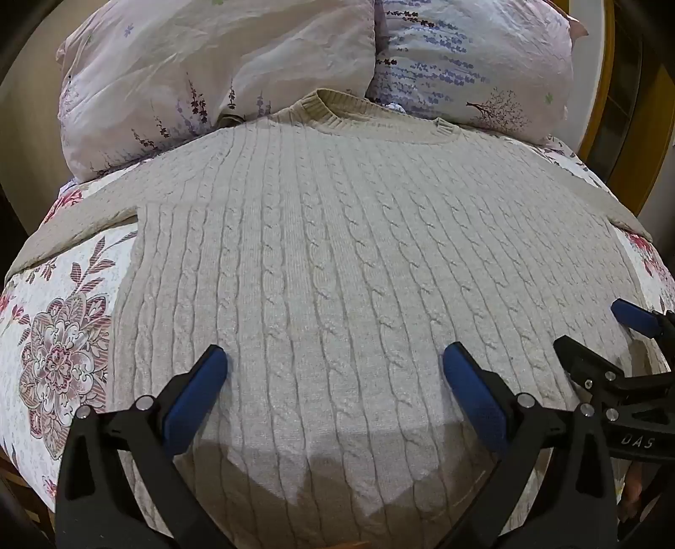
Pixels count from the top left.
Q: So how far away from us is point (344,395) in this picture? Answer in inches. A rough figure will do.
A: Estimated at 4 in.
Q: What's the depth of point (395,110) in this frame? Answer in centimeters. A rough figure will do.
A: Somewhere near 30 cm.
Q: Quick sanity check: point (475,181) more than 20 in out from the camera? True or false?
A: false
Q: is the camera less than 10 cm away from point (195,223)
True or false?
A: false
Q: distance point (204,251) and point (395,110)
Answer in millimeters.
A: I get 310 mm.
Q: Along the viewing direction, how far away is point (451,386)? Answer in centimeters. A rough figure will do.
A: Its depth is about 10 cm.
